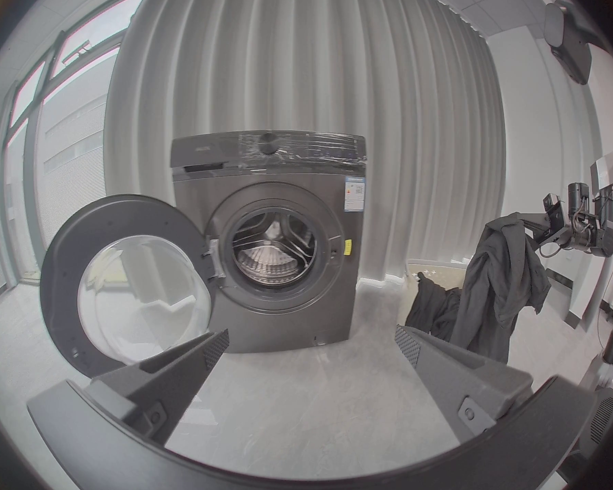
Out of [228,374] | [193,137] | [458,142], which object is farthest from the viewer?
[458,142]

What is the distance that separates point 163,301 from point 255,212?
0.34 meters

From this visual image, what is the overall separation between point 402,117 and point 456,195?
0.83 m

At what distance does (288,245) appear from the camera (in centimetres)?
85.5

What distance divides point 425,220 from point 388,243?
38.0 centimetres

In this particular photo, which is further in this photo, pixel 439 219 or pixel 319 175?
pixel 439 219

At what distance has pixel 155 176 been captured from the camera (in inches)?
27.50

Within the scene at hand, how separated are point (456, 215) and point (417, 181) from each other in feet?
2.06

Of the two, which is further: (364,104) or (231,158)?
(364,104)

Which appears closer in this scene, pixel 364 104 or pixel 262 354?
pixel 262 354

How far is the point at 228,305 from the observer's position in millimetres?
581

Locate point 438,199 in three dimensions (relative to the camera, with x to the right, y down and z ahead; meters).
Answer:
(1.024, -0.351, 1.153)

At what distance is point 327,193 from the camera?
513 mm

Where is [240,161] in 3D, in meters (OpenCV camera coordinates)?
(-0.178, -0.224, 0.434)

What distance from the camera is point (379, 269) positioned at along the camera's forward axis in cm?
120.4

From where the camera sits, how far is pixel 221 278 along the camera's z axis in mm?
549

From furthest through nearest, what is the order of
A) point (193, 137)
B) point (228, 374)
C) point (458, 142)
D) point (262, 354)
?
point (458, 142)
point (262, 354)
point (228, 374)
point (193, 137)

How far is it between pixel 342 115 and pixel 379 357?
4.044 feet

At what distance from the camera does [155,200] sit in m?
0.31

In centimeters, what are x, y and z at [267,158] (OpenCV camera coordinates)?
(-10.5, -23.2, 44.2)

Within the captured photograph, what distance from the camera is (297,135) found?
0.45 meters

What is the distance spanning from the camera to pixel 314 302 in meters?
0.64

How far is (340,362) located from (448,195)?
4.527 feet
